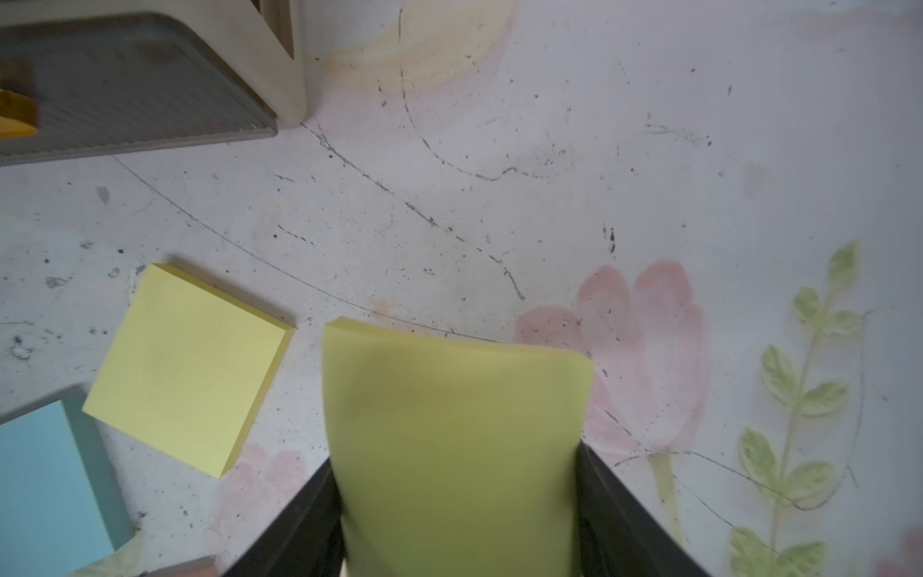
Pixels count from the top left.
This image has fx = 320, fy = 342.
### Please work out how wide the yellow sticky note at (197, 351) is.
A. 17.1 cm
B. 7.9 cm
B

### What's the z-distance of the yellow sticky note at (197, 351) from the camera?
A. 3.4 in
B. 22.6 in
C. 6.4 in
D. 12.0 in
C

